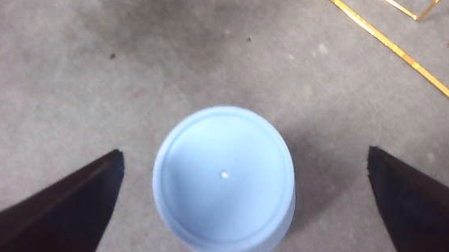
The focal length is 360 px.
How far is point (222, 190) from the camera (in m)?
0.176
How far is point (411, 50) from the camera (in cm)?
33.1
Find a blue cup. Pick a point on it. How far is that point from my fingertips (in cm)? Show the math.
Where the fingertips would meet: at (248, 160), depth: about 12.3 cm
Blue cup: at (224, 178), depth: about 17.9 cm
Ahead = object depth - fingertip depth = 17.9 - 12.3 = 5.6 cm
Right of the fingertips: about -1.1 cm
Down from the fingertips: about 2.2 cm
Distance = sqrt(ahead^2 + right^2 + down^2) = sqrt(5.6^2 + (-1.1)^2 + 2.2^2) = 6.1 cm
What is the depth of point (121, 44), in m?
0.329
